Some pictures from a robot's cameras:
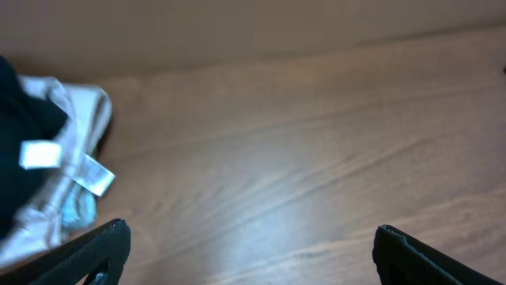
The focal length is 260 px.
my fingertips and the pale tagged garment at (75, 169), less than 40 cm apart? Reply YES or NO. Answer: YES
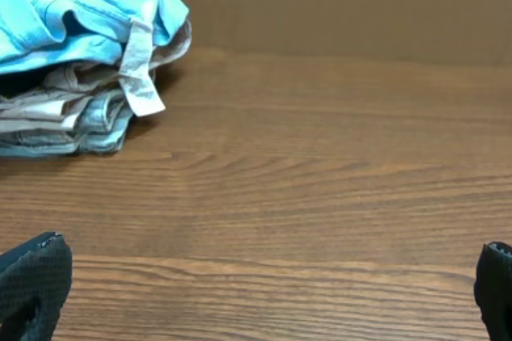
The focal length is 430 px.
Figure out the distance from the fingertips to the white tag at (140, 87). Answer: The gap between the jaw tips and the white tag at (140, 87) is about 35.8 cm.
